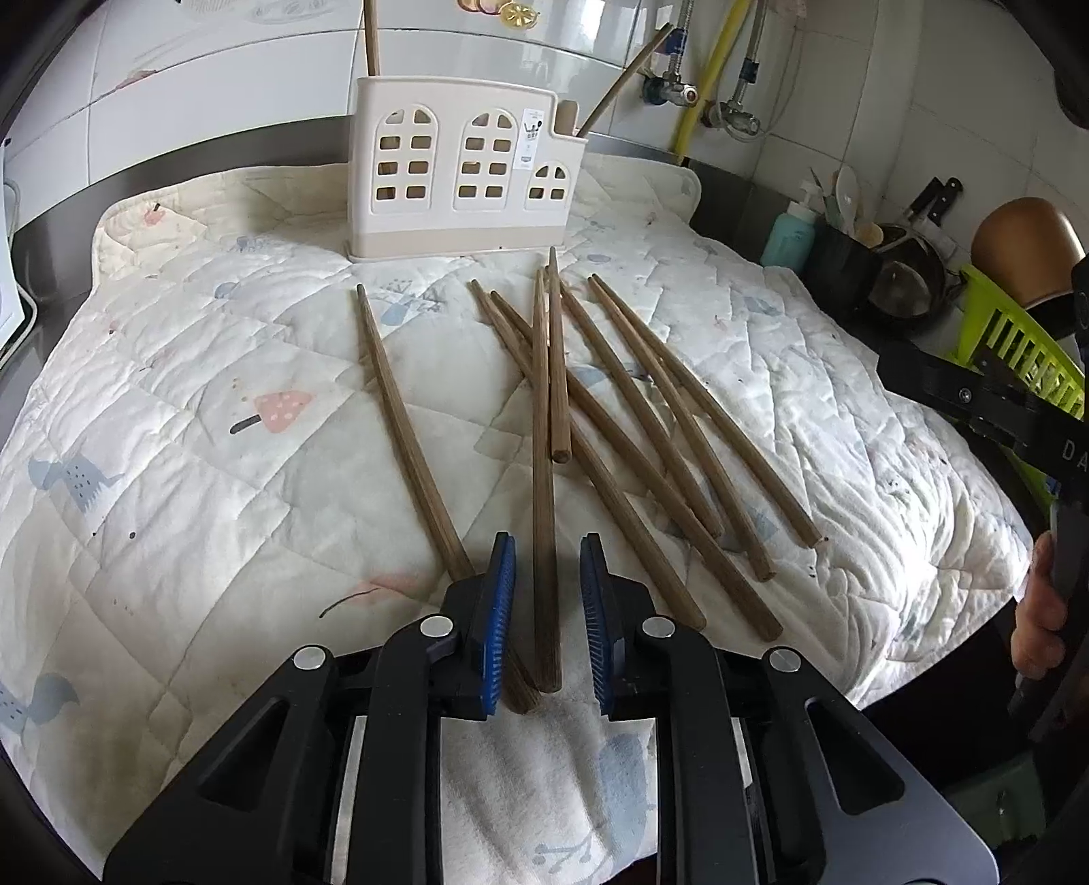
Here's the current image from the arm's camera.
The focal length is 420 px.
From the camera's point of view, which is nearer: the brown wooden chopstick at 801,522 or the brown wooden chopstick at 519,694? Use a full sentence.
Weighing the brown wooden chopstick at 801,522 against the brown wooden chopstick at 519,694 for camera distance, the nearer is the brown wooden chopstick at 519,694.
